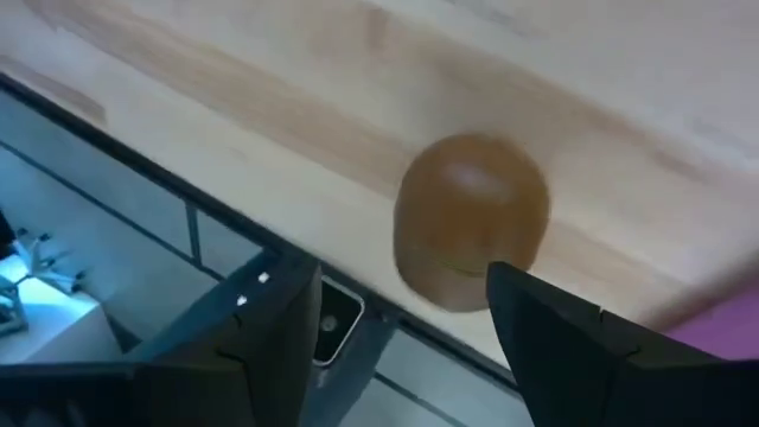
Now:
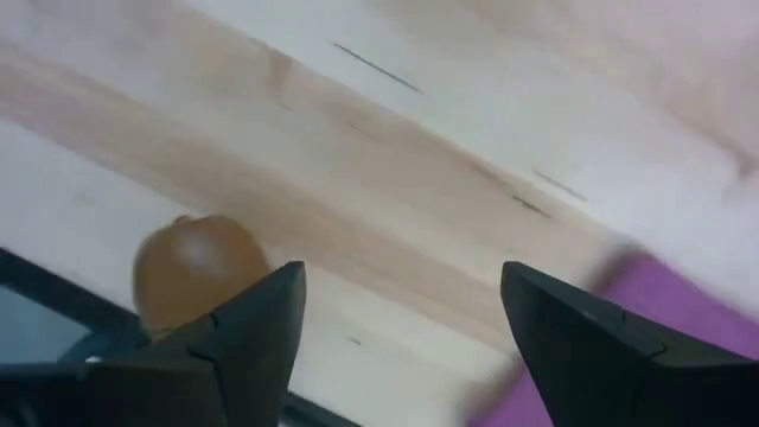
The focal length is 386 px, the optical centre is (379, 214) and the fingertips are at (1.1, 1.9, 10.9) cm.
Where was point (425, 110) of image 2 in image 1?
[526, 53]
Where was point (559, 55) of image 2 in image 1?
out of view
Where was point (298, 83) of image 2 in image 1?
[394, 36]
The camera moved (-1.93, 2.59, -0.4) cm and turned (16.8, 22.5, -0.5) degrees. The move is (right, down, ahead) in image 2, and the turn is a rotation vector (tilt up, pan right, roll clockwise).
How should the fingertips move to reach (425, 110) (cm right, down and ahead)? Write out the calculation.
Same point in image 1: (526, 53)
Lens distortion: small
Without the rotation = (526, 53) rotated by (-16.8, -22.5, 0.5) degrees = (363, 182)
Shift in y = 182 − 110 = 72 px
Pixels from centre = 182 − 214 = -32 px
Depth = (focal length × move down − pixels from centre × move ahead) ÷ shift = (386 × 2.59 − (-32) × (-0.4)) ÷ 72 = (999.74 − 12.8) ÷ 72 = 986.94 ÷ 72 = 13.7 cm
Right of the camera = (x − centre x) × depth ÷ focal length = (425 − 379) × 13.7 ÷ 386 = 1.6 cm
Down from the camera = (y − centre y) × depth ÷ focal length = (110 − 214) × 13.7 ÷ 386 = -3.7 cm
From the fingertips = (right, down, depth) − fingertips = (1.6, -3.7, 13.7) − (1.1, 1.9, 10.9) = (0.5, -5.6, 2.8) cm
Would closing now pinch that exact spot? no
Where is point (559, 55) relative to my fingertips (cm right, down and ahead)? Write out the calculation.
Same point in image 1: out of view, so can't triangulate
Depth by eye ≈ 13.5 cm
Right of the camera = (x − centre x) × depth ÷ focal length = (559 − 379) × 13.5 ÷ 386 = 6.3 cm
Down from the camera = (y − centre y) × depth ÷ focal length = (55 − 214) × 13.5 ÷ 386 = -5.6 cm
From the fingertips = (right, down, depth) − fingertips = (6.3, -5.6, 13.5) − (1.1, 1.9, 10.9) = (5.2, -7.5, 2.6) cm
Would closing now pinch that exact spot? no
